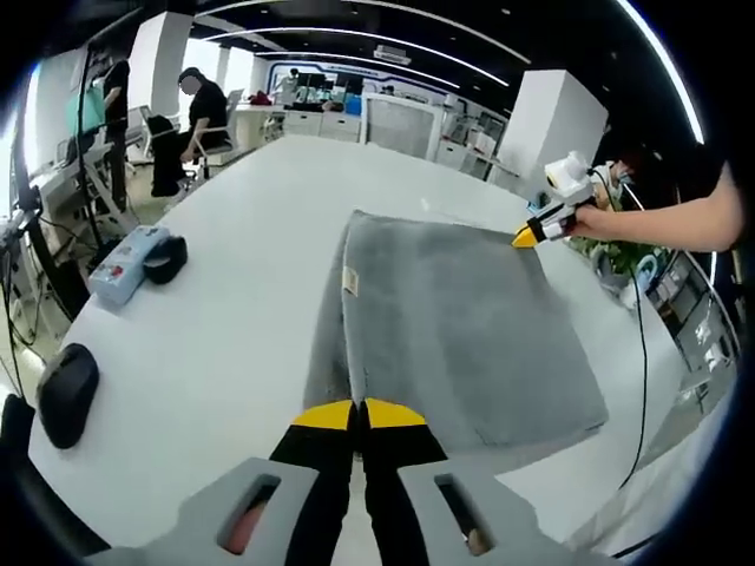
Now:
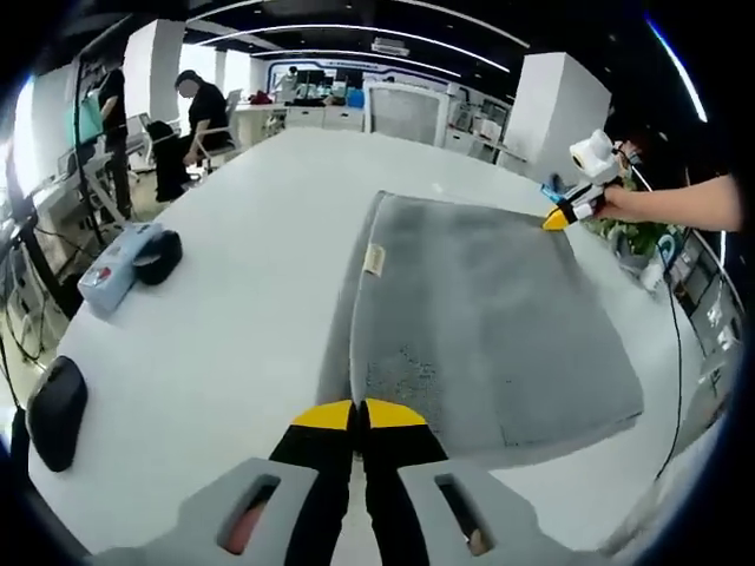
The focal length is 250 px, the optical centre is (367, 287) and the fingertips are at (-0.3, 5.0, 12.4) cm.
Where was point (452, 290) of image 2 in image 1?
[426, 303]
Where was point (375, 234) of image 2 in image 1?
[348, 254]
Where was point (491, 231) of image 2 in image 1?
[461, 249]
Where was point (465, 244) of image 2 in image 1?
[435, 262]
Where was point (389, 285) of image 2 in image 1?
[365, 302]
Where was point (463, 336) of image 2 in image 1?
[435, 350]
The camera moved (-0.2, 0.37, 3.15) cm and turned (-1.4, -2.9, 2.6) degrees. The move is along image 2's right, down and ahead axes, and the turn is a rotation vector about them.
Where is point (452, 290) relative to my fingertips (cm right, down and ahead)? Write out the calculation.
Same point in image 1: (426, 303)
Lens distortion: too large to triangulate
Depth ~ 21.1 cm
Right of the camera ~ 7.4 cm
Down from the camera ~ 0.3 cm
From the fingertips = (right, down, depth) - fingertips = (7.4, 0.3, 21.1) - (-0.3, 5.0, 12.4) = (7.7, -4.7, 8.7) cm
Would closing now pinch that exact spot? no
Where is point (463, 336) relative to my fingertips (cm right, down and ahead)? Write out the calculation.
Same point in image 1: (435, 350)
Lens distortion: too large to triangulate
Depth ~ 17.8 cm
Right of the camera ~ 7.3 cm
Down from the camera ~ 3.8 cm
From the fingertips = (right, down, depth) - fingertips = (7.3, 3.8, 17.8) - (-0.3, 5.0, 12.4) = (7.6, -1.2, 5.4) cm
Would closing now pinch that exact spot? no
